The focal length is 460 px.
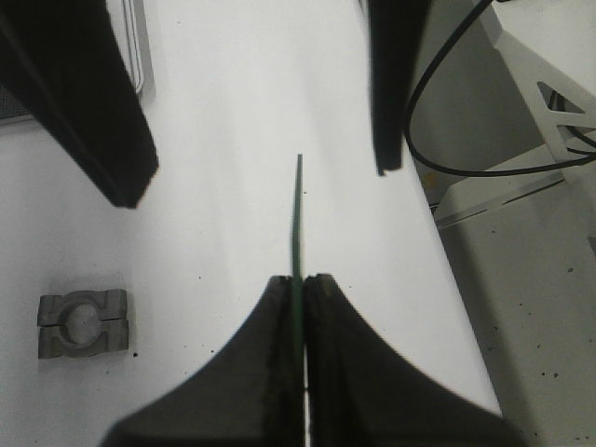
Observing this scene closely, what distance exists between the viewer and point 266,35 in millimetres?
365

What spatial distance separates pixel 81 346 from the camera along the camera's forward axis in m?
0.278

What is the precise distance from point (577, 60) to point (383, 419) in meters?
0.393

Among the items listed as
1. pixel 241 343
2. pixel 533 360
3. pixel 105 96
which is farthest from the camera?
pixel 533 360

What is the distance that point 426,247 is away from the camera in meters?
0.310

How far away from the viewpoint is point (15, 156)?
33.1 cm

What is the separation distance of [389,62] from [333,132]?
25.3 cm

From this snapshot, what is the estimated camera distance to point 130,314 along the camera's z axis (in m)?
0.295

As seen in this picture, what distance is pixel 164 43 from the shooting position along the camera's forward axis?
0.362 m

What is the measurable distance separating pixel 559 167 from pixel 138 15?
43.4 centimetres

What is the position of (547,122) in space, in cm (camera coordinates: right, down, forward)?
(23.1, -7.5, 42.9)

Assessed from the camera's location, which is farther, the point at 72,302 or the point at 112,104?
the point at 72,302

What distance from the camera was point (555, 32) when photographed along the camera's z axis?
0.366 metres

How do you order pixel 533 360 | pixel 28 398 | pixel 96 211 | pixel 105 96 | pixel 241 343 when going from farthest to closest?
pixel 533 360 → pixel 96 211 → pixel 28 398 → pixel 105 96 → pixel 241 343

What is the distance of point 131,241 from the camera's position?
311mm

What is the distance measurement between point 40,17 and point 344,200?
0.809 ft

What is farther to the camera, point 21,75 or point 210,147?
point 210,147

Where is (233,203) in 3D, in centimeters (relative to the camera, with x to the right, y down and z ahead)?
(-4.6, 0.0, 32.0)

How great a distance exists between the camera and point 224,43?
36.2cm

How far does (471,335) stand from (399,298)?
0.163ft

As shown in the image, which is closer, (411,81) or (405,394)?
(405,394)

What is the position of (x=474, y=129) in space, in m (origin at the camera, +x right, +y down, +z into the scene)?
(0.446, -0.185, 1.166)

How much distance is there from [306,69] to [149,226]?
0.167 metres
